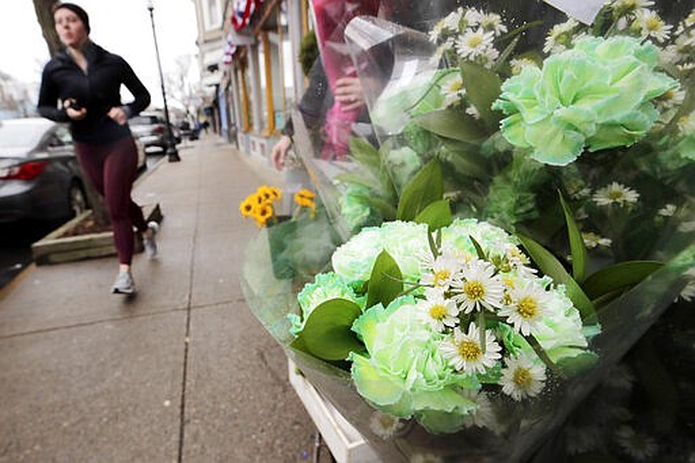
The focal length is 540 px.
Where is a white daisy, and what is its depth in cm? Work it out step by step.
Location: (471, 350)
Edges: (440, 346), (501, 356)
Size in the image = √((501 - 440)² + (356 - 346)²) = 62 px
True size ≈ 2.4 cm
Depth = focal length × true size / size in the image = 540 × 2.4 / 62 = 20.9 cm
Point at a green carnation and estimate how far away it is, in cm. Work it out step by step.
Location: (584, 99)
Edges: (502, 129), (661, 72)
Size in the image = √((661 - 502)² + (129 - 72)²) = 169 px
True size ≈ 7.7 cm
Depth = focal length × true size / size in the image = 540 × 7.7 / 169 = 24.6 cm
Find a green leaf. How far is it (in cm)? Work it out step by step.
Location: (574, 243)
Edges: (561, 193), (583, 281)
Size in the image = √((583 - 561)² + (281 - 193)²) = 91 px
True size ≈ 4.2 cm
Depth = focal length × true size / size in the image = 540 × 4.2 / 91 = 24.9 cm
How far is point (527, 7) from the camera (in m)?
0.287
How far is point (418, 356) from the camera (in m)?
0.219
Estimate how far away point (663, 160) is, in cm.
25.4
